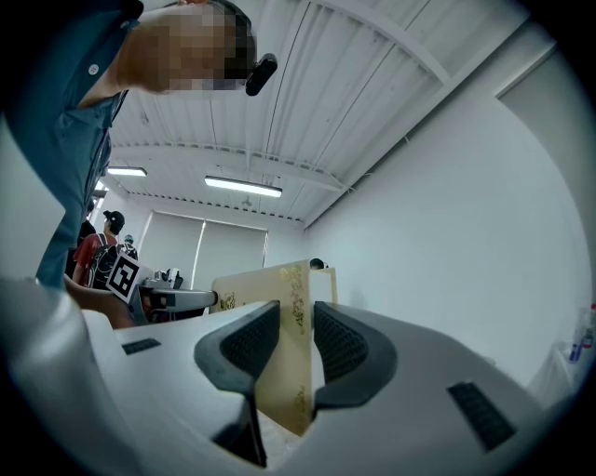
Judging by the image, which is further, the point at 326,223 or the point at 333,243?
the point at 326,223

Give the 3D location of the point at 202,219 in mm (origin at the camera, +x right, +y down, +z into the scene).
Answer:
(-2530, -428, 3233)

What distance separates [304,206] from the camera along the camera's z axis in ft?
10.220

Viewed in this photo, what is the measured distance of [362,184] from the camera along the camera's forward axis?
1871 mm

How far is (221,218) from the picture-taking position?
130.56 inches

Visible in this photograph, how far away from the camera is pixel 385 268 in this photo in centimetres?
134.6

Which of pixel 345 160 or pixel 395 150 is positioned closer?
pixel 395 150

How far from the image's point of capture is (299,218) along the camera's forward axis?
12.242 feet

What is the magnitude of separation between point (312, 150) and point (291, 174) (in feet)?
1.446

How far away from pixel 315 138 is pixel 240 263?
3093 mm

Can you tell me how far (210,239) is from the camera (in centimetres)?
323.7

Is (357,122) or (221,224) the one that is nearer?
(357,122)

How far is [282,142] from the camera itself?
1.574 metres

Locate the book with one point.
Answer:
(271, 292)

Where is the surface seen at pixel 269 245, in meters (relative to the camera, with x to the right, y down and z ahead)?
(-0.770, 0.250, 3.562)

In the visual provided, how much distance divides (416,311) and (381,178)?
1502mm

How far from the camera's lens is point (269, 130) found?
1406 millimetres

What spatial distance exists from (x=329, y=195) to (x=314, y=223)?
109.7 centimetres
